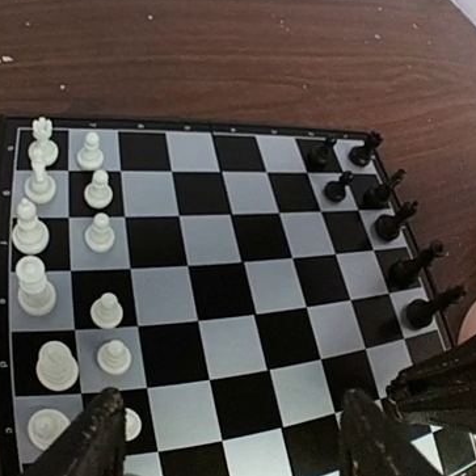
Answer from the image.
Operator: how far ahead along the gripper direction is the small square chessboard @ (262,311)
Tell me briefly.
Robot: Around 12.2 centimetres to go.
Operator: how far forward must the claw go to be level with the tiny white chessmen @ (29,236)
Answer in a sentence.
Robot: That'd be 11.3 centimetres.
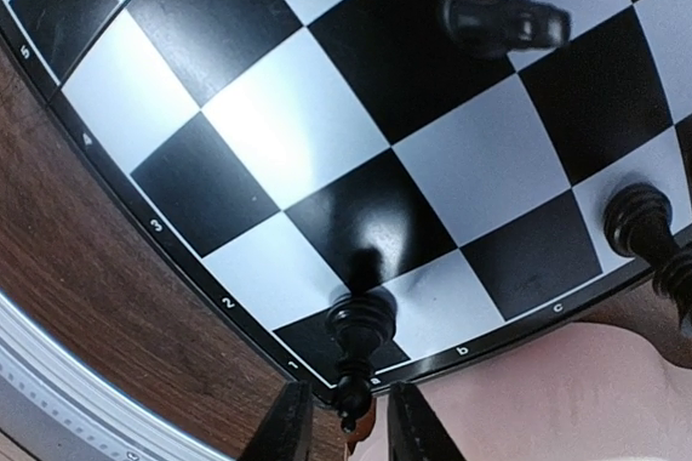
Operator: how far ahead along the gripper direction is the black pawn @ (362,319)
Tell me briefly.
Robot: Around 1.8 centimetres to go.
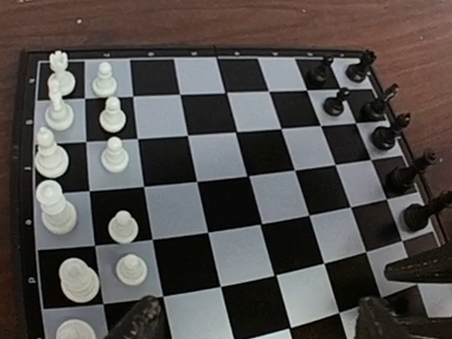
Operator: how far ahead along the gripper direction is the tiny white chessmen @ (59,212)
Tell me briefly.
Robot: Around 7.3 centimetres to go.
